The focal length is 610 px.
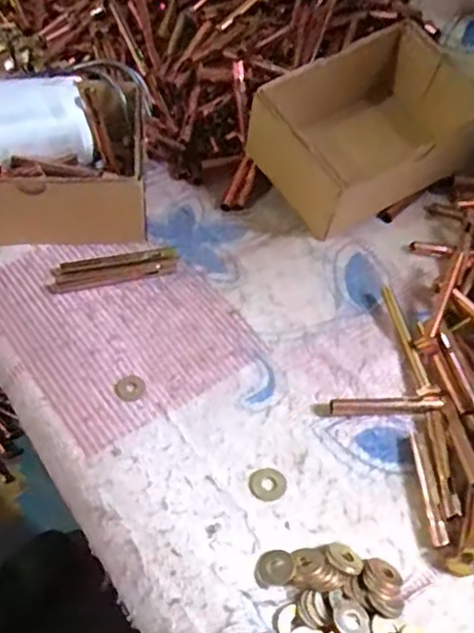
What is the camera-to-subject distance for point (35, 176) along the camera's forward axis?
49.9cm

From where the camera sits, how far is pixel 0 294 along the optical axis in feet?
1.669

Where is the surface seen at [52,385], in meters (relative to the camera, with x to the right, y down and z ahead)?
(-0.141, 0.053, 0.456)

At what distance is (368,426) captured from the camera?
46.1cm

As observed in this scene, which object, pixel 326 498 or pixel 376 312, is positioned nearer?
pixel 326 498

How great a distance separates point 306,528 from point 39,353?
0.245 meters

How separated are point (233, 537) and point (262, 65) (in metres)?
0.473

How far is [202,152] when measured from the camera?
2.108 ft

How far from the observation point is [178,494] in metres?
0.407

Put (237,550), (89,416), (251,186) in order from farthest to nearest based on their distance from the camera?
(251,186) > (89,416) > (237,550)

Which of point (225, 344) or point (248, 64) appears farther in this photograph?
point (248, 64)

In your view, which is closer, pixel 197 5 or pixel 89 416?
pixel 89 416

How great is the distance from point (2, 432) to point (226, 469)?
0.663 m

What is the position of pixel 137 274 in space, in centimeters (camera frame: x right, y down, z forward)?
(-8.6, -3.4, 52.9)

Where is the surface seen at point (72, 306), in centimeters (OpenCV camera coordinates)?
(-13.6, -0.7, 50.2)

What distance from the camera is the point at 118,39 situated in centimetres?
68.1

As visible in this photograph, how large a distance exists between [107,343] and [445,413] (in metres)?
0.265

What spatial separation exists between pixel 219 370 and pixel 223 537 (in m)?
0.140

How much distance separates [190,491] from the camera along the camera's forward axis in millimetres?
410

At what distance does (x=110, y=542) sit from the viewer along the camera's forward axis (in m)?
0.390

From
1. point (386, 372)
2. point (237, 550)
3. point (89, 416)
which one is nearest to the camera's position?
point (237, 550)

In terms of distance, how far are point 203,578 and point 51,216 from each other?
0.327 m

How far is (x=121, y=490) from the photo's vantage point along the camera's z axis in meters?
0.405
